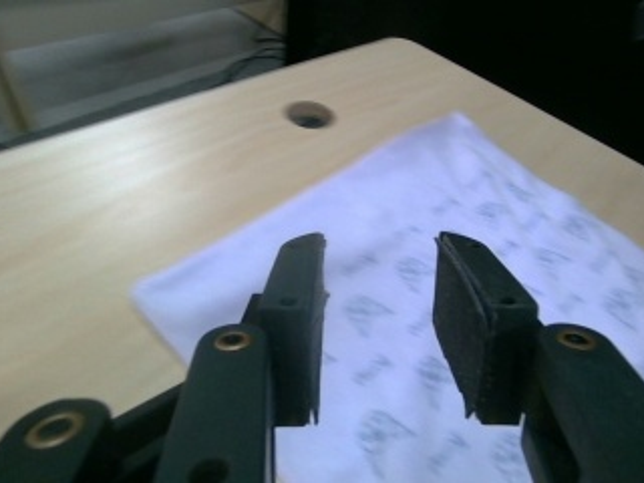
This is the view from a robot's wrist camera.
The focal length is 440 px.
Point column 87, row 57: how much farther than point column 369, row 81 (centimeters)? 110.9
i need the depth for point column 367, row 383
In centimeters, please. 25.2
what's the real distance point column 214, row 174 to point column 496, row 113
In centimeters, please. 32.7
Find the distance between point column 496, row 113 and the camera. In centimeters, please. 48.9
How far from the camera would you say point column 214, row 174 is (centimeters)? 35.6
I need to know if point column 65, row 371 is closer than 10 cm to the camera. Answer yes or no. No.
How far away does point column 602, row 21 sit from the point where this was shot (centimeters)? 68.4
